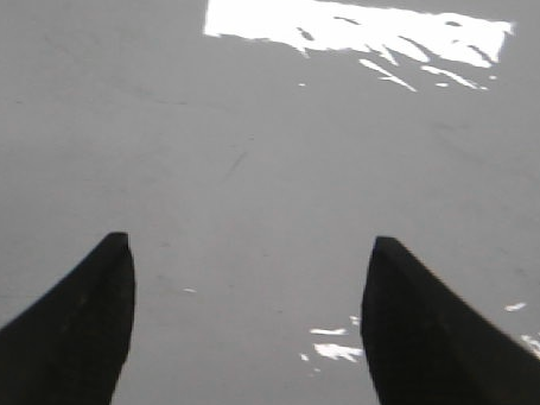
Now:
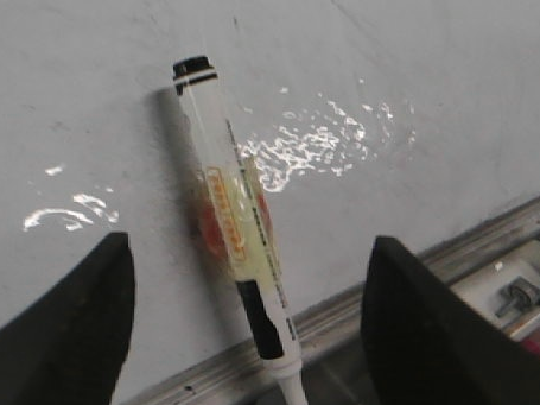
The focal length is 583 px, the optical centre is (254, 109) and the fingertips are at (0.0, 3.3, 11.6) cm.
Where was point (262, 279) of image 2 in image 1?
out of view
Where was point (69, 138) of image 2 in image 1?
[526, 284]
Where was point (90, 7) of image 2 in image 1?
out of view
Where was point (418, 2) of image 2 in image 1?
out of view
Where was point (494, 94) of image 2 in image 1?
out of view
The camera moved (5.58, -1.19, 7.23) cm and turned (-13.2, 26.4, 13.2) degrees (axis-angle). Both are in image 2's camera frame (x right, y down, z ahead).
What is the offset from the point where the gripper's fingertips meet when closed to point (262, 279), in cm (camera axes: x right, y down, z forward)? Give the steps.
Same point in image 1: out of view, so can't triangulate
Estimated depth ≈ 19.6 cm
Right of the camera = (x - centre x) · depth / focal length = (262 - 254) · 19.6 / 583 = 0.3 cm
Down from the camera = (y - centre y) · depth / focal length = (279 - 109) · 19.6 / 583 = 5.7 cm
Offset = (right, down, depth) - fingertips = (0.3, 5.7, 19.6) - (0.0, 3.3, 11.6) = (0.3, 2.4, 8.0) cm
Would closing now pinch that exact spot? no
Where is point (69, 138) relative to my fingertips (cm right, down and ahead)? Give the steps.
Same point in image 1: (526, 284)
Lens distortion: small
With the camera's turn undone = (526, 284) rotated by (13.2, -26.4, -13.2) degrees = (251, 105)
Parallax in x = 251 - 69 = 182 px
Pixels from centre = 251 - 254 = -3 px
Depth = (focal length · move right - pixels from centre · move ahead) / parallax = (583 · 5.58 - (-3) · 7.23) / 182 = (3253.14 - (-21.69)) / 182 = 3274.83 / 182 = 18.0 cm
Right of the camera = (x - centre x) · depth / focal length = (69 - 254) · 18.0 / 583 = -5.7 cm
Down from the camera = (y - centre y) · depth / focal length = (138 - 109) · 18.0 / 583 = 0.9 cm
Offset = (right, down, depth) - fingertips = (-5.7, 0.9, 18.0) - (0.0, 3.3, 11.6) = (-5.7, -2.4, 6.4) cm
Would closing now pinch that exact spot? no
